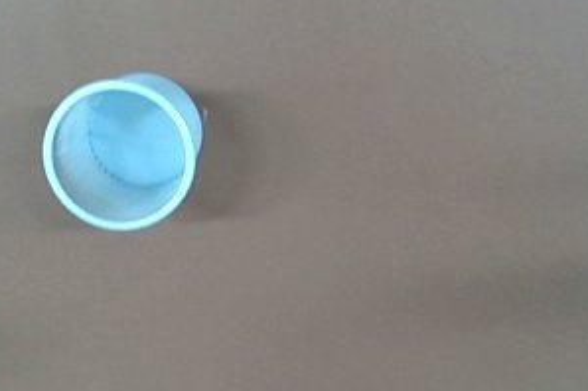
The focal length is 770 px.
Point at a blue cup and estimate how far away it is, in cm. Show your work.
Location: (58, 155)
Opposite edges: (43, 162), (202, 145)
Size in the image = √((202 − 43)² + (162 − 145)²) = 160 px
True size ≈ 9.4 cm
Depth = focal length × true size / size in the image = 770 × 9.4 / 160 = 45.2 cm
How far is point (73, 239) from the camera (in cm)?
56.5
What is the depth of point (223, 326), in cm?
58.1
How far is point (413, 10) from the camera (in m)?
0.52
